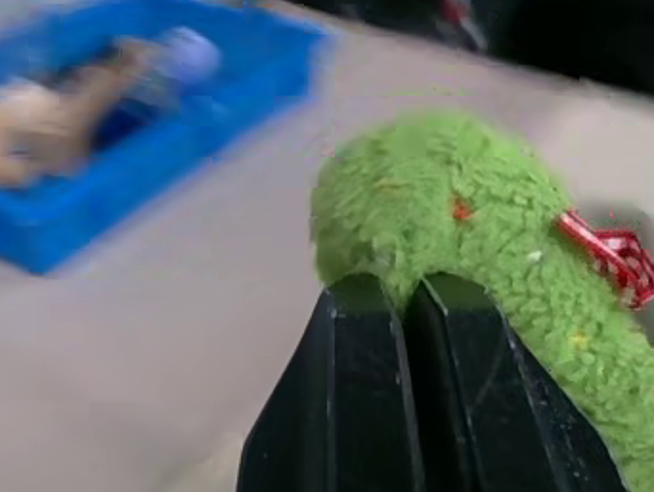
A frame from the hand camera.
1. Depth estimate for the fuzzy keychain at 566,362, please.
Approx. 4.2 in
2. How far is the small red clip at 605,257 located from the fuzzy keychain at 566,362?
Approx. 0.9 in
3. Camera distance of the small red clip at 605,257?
Approx. 4.7 in
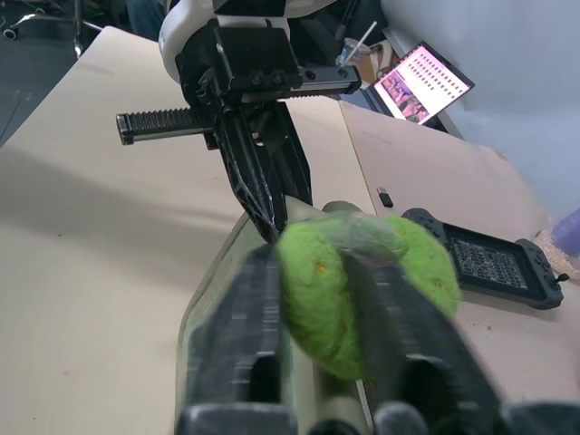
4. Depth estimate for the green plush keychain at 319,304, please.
Approx. 3.4 in
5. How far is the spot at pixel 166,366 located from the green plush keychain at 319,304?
Approx. 7.5 in
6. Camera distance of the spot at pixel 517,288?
Approx. 15.8 in
